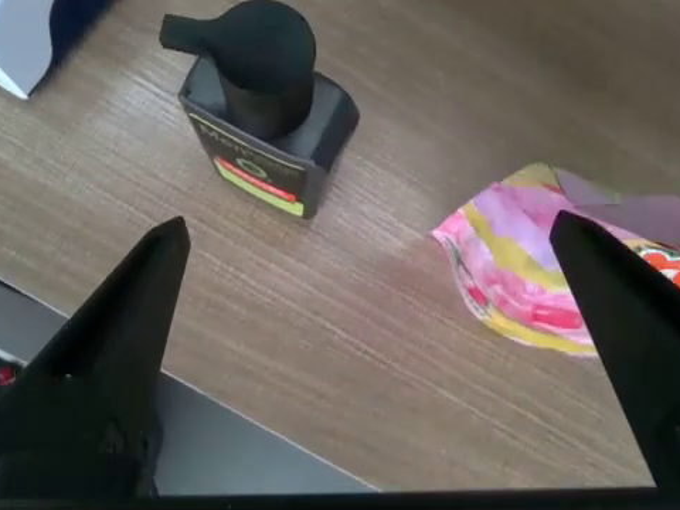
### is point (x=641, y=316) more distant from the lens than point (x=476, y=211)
No

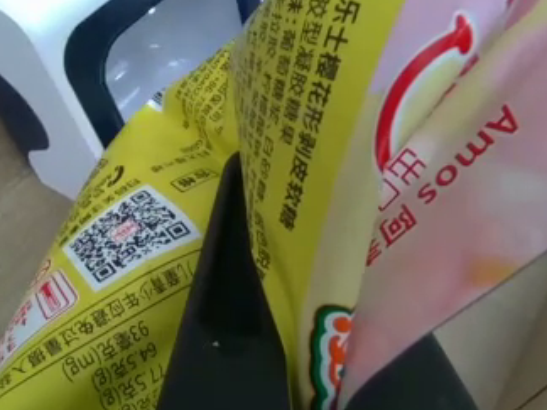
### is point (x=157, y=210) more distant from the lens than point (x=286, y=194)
Yes

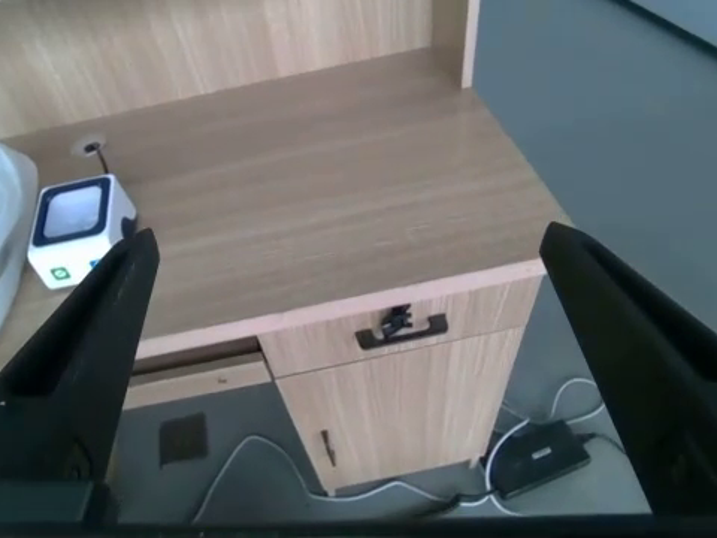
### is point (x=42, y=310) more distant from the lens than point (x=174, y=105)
No

